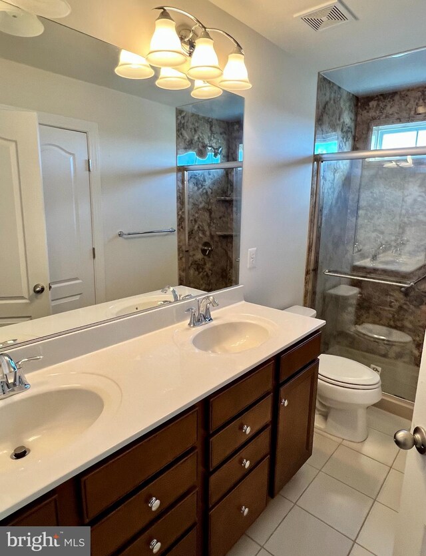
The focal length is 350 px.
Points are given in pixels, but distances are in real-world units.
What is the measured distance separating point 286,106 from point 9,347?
80.4 inches

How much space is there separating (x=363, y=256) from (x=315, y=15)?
6.01 feet

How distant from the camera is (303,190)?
2.52 m

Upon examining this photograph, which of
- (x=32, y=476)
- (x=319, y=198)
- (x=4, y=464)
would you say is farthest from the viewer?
(x=319, y=198)

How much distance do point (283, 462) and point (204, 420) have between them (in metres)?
0.72

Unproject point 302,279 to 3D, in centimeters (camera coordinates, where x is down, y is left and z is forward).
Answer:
(1, -70, 272)

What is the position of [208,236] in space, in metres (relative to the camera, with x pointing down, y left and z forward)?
(-0.23, 0.02, 1.91)

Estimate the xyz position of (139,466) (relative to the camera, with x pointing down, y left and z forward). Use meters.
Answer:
(0.51, 0.20, 0.94)

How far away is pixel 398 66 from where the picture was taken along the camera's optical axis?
2.41 meters

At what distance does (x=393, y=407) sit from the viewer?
8.28ft

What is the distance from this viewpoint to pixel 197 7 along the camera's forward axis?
5.16ft

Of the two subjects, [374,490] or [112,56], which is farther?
[374,490]

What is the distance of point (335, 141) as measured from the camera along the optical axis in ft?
9.27

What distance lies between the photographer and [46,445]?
1028 mm

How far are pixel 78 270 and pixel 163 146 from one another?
0.68 m

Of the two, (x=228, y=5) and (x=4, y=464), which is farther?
(x=228, y=5)

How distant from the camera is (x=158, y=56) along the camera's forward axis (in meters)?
1.39

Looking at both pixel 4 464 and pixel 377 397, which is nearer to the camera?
pixel 4 464

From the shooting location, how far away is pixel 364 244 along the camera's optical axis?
2.96 m

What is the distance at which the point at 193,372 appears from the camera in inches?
47.9

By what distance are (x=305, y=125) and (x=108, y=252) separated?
5.74 ft

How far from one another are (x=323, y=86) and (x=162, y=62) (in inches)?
63.7

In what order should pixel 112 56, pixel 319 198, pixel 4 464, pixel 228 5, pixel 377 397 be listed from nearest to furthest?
pixel 4 464 < pixel 112 56 < pixel 228 5 < pixel 377 397 < pixel 319 198
